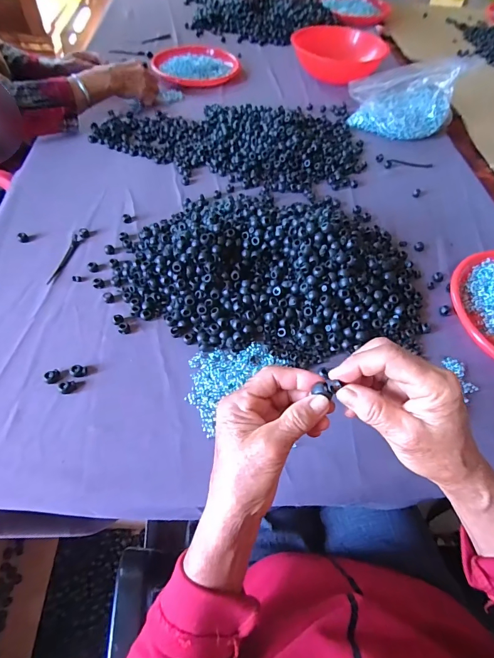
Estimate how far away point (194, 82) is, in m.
0.96
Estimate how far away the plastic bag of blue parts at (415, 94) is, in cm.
82.4
